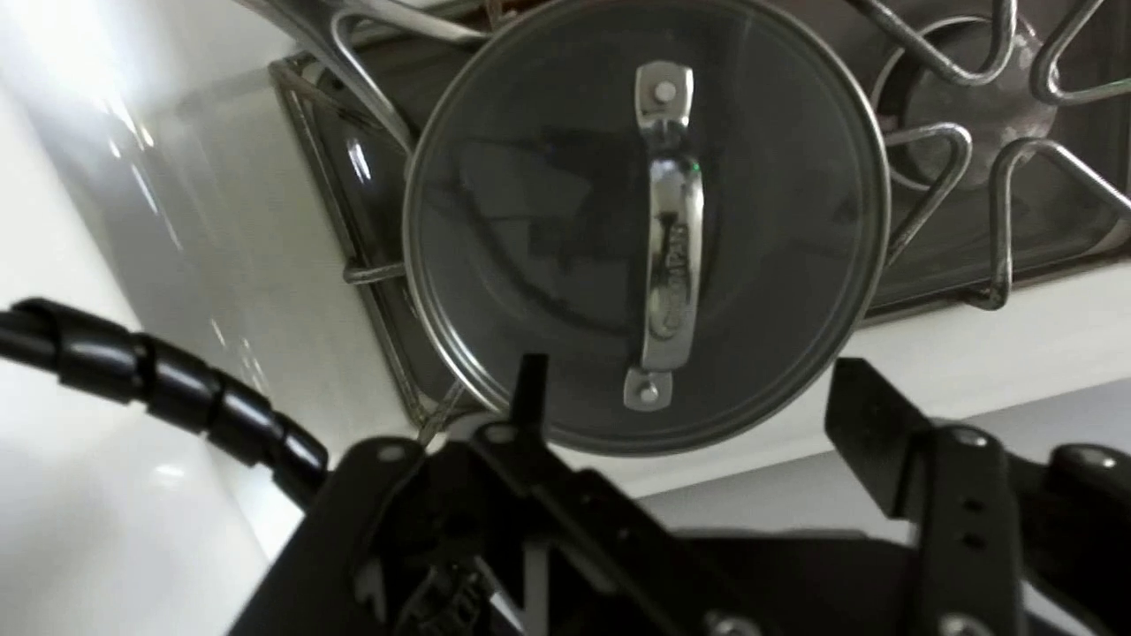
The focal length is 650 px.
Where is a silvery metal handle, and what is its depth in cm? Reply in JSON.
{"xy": [665, 80], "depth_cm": 20.1}
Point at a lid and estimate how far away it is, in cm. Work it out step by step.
Location: (606, 200)
Edge pixels: (405, 227), (886, 227)
Size in pixels = 886 - 405 = 481 px
Actual size ≈ 17.2 cm
Depth = focal length * actual size / size in pixels = 650 * 17.2 / 481 = 23.2 cm
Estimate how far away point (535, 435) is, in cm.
12.1
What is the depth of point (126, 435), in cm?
22.9
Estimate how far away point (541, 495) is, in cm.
9.5
